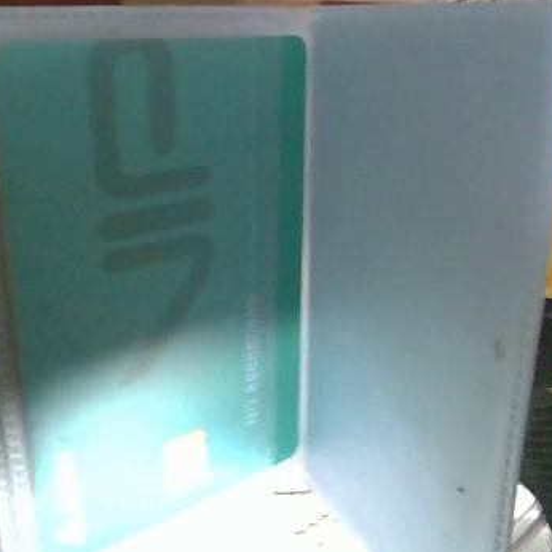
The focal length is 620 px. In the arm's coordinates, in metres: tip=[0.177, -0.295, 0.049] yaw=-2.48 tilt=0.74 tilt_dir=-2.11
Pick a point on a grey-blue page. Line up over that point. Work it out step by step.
Grey-blue page: pixel (431, 287)
Going straight down, the gripper lands at: (187, 375)
Error right in the image: about 0.021 m
Error up in the image: about 0.019 m
Image right, in the arm's axes = (cos(yaw), sin(yaw)) = (cos(-2.48), sin(-2.48)) = (-0.789, -0.614)
Image up, in the arm's axes = (-sin(yaw), cos(yaw)) = (0.614, -0.789)
Move = error right * image right + error up * image up = 0.021 * (-0.789, -0.614) + 0.019 * (0.614, -0.789) = (-0.005, -0.028) m
New position = tip + move = (0.177, -0.295) + (-0.005, -0.028) = (0.172, -0.323) m
Distance to move = sqrt((-0.005)^2 + (-0.028)^2) = 0.028 m
Already lined up (within 0.02 m)? 0.028 >= 0.02, so no
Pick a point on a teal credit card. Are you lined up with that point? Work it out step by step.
Teal credit card: pixel (152, 287)
Going straight down, the gripper lands at: (187, 375)
Error right in the image: about -0.006 m
Error up in the image: about 0.018 m
Image right, in the arm's axes = (cos(yaw), sin(yaw)) = (cos(-2.48), sin(-2.48)) = (-0.789, -0.614)
Image up, in the arm's axes = (-sin(yaw), cos(yaw)) = (0.614, -0.789)
Move = error right * image right + error up * image up = -0.006 * (-0.789, -0.614) + 0.018 * (0.614, -0.789) = (0.016, -0.011) m
New position = tip + move = (0.177, -0.295) + (0.016, -0.011) = (0.193, -0.306) m
Distance to move = sqrt(0.016^2 + (-0.011)^2) = 0.019 m
Lined up (within 0.02 m)? 0.019 < 0.02, so yes
